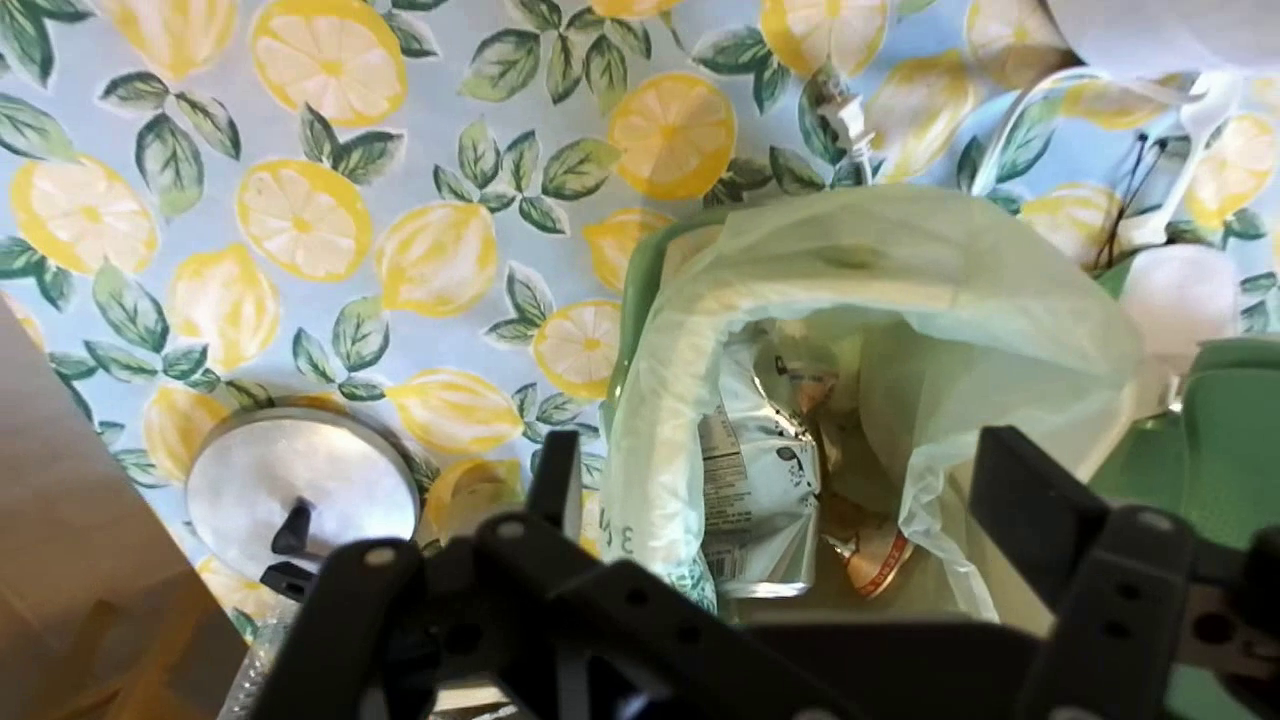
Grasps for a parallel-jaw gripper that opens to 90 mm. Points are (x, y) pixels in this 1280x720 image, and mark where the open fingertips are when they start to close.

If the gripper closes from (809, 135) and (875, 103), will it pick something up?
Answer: Yes

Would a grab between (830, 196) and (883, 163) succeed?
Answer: No

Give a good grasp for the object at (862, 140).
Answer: [[825, 145], [877, 105]]

